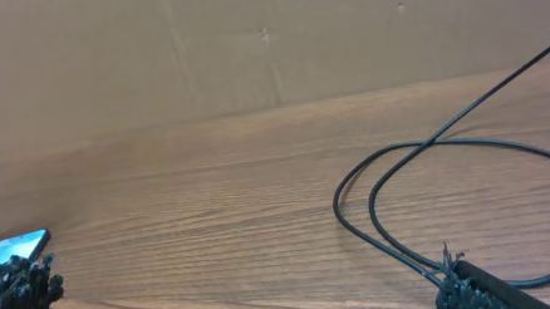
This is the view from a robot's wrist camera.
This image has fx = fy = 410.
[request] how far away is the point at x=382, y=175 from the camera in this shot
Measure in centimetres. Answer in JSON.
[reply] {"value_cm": 42.2}
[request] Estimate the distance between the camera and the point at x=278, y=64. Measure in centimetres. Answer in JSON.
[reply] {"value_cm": 60.9}
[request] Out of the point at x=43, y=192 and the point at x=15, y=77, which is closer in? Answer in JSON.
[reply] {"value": "point at x=43, y=192"}
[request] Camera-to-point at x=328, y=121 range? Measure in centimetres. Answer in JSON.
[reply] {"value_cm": 55.3}
